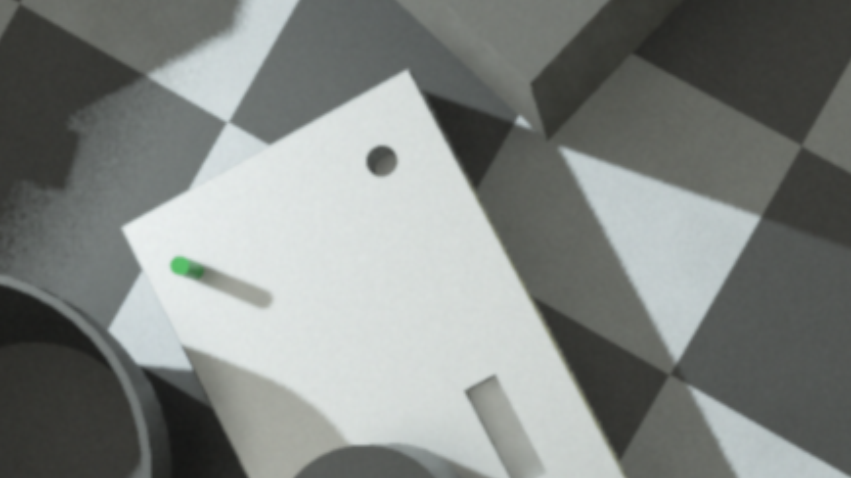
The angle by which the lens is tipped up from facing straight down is 12°.
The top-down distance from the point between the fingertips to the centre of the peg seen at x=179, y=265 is 9.6 cm.
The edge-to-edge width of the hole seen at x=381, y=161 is 0.7 cm.
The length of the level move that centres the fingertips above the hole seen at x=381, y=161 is 9.4 cm.
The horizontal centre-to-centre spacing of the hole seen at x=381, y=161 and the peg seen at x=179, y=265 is 4.8 cm.
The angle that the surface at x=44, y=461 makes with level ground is 0°.
